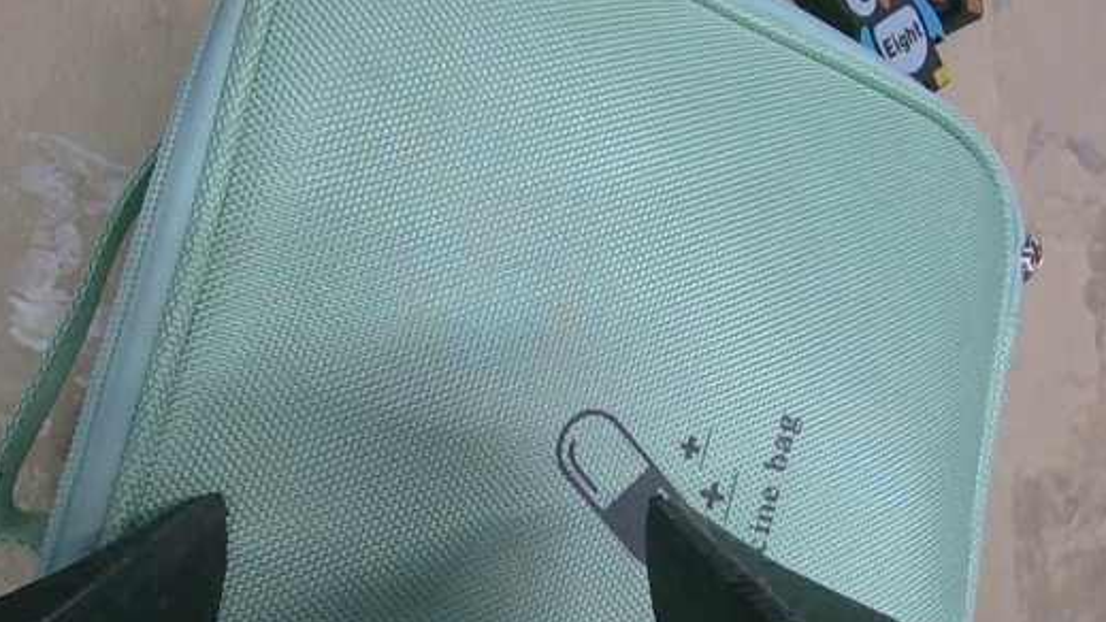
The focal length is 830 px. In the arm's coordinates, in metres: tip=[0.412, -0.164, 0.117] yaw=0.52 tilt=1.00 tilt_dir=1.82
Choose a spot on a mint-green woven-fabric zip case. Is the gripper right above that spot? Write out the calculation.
Mint-green woven-fabric zip case: pixel (533, 233)
Going straight down, the gripper lands at: (418, 512)
Error right in the image ≈ 0.023 m
Error up in the image ≈ 0.055 m
Image right, in the arm's axes = (cos(yaw), sin(yaw)) = (cos(0.52), sin(0.52)) = (0.868, 0.497)
Image up, in the arm's axes = (-sin(yaw), cos(yaw)) = (-0.497, 0.868)
Move = error right × image right + error up × image up = 0.023 × (0.868, 0.497) + 0.055 × (-0.497, 0.868) = (-0.007, 0.059) m
Target = tip + move = (0.412, -0.164) + (-0.007, 0.059) = (0.405, -0.105) m
Distance to move = √((-0.007)² + 0.059²) = 0.059 m
Lined up (within 0.02 m)? 0.059 ≥ 0.02, so no
